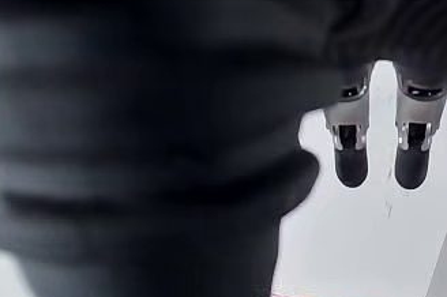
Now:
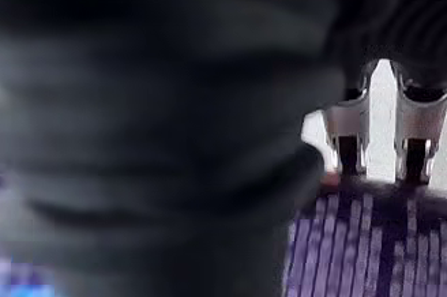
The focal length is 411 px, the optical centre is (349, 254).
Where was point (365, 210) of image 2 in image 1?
out of view
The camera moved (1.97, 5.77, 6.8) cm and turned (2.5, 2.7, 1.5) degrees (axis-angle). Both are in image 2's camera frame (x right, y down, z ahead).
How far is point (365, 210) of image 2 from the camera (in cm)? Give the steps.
In image 1: out of view, so can't triangulate
Depth ≈ 9.4 cm
